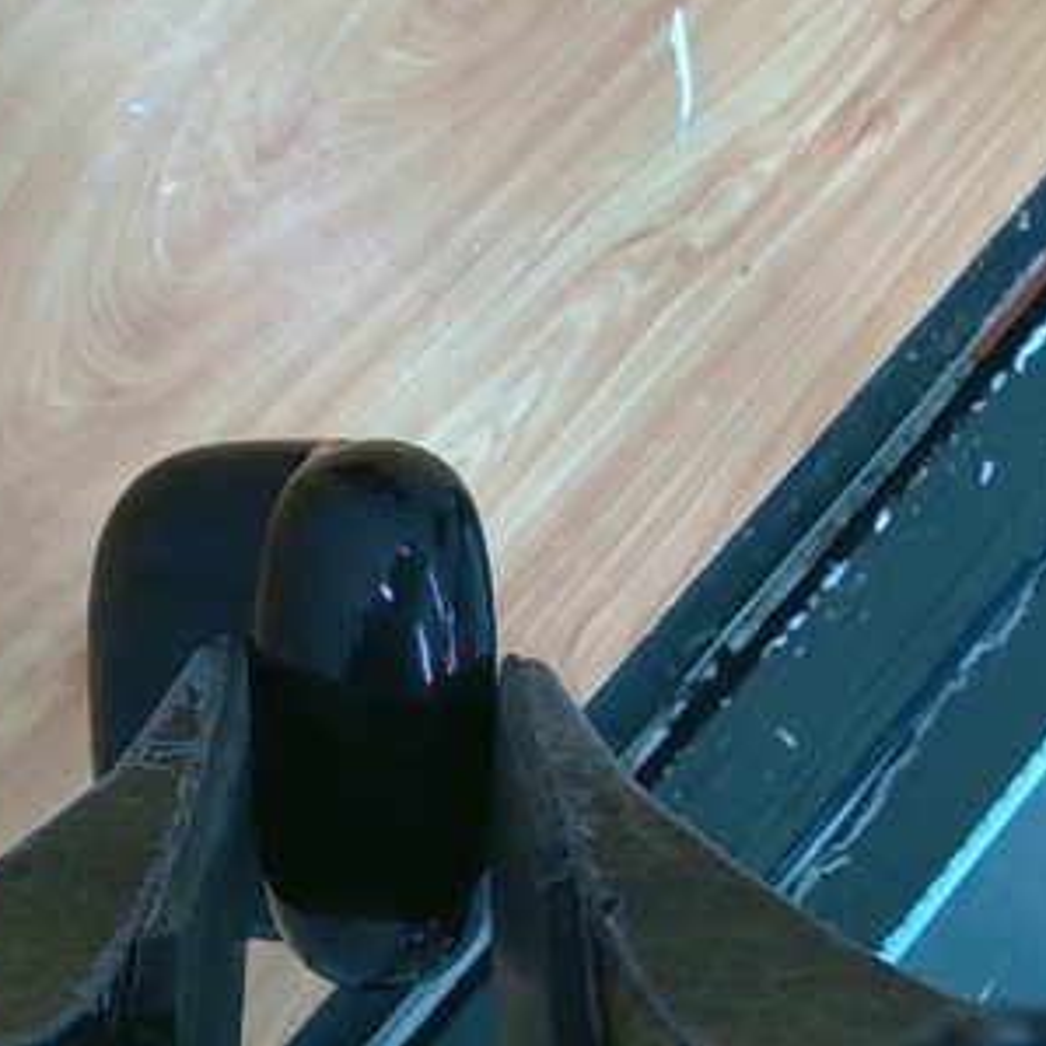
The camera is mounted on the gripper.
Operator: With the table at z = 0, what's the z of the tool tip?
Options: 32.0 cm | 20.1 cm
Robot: 20.1 cm
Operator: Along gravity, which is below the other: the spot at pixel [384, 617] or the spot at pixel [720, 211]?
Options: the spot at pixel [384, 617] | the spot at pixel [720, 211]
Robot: the spot at pixel [720, 211]
